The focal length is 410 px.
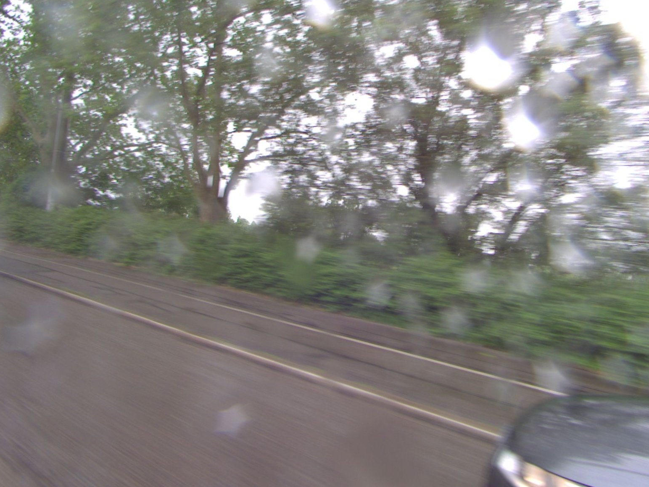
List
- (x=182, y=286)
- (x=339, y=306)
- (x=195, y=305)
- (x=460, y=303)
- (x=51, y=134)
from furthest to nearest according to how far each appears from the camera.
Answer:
1. (x=51, y=134)
2. (x=182, y=286)
3. (x=339, y=306)
4. (x=195, y=305)
5. (x=460, y=303)

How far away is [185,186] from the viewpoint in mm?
19521

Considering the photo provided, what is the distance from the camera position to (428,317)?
8.27 metres

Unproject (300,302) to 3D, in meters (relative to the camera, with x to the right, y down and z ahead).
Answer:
(-0.58, 1.40, 10.21)

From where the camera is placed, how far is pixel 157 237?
521 inches

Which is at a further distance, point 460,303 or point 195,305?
point 195,305

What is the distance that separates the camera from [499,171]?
27.1 feet

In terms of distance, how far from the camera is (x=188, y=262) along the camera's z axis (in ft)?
39.8

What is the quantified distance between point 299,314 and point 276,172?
5262 mm

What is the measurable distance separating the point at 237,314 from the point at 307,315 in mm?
1510

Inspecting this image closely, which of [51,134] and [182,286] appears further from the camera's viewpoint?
[51,134]

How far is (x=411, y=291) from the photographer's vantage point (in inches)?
335

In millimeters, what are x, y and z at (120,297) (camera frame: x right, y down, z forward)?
(-3967, 1020, 8406)

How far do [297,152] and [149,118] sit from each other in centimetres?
394

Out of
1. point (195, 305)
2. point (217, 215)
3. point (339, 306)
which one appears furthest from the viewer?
point (217, 215)

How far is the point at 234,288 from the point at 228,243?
5.38ft

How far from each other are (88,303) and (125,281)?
2.75 metres

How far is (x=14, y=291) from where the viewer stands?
8.12 m

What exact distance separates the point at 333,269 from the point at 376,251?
4.07 ft

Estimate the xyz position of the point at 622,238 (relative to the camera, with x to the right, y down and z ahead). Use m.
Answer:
(5.55, -0.09, 7.34)

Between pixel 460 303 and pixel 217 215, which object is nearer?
pixel 460 303

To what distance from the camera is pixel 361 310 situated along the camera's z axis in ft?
30.5

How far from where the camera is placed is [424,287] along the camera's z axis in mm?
8325
